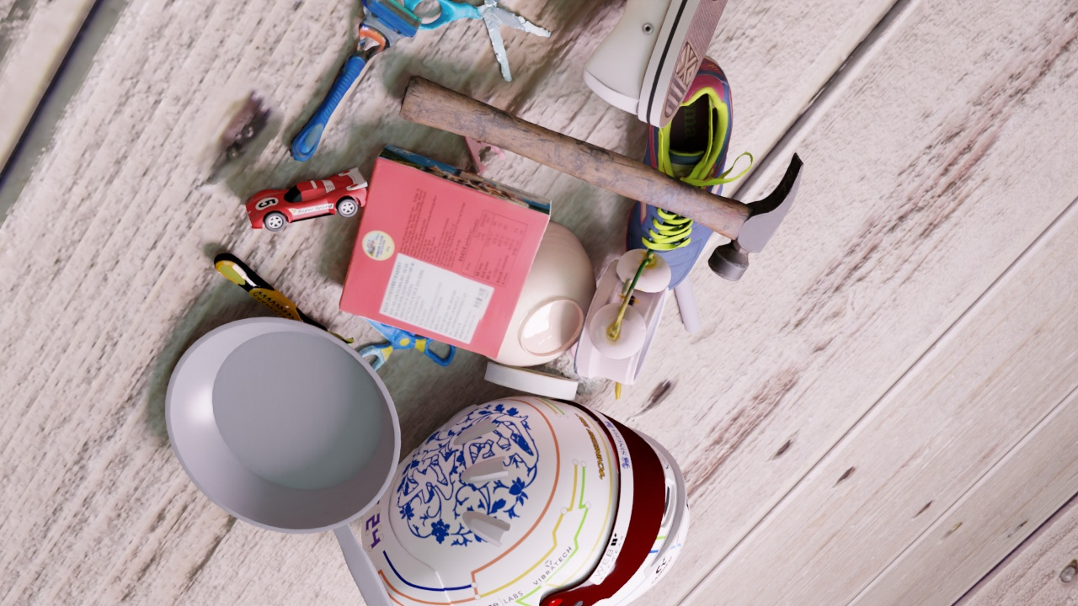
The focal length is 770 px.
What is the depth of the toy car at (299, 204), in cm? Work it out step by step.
Opposite edges: (247, 216), (367, 187)
True span ≈ 9.5 cm
Apparent span = √((367 - 247)² + (216 - 187)²) = 123 px
Distance from the camera = focal length × true span / apparent span = 770 × 9.5 / 123 = 59.5 cm
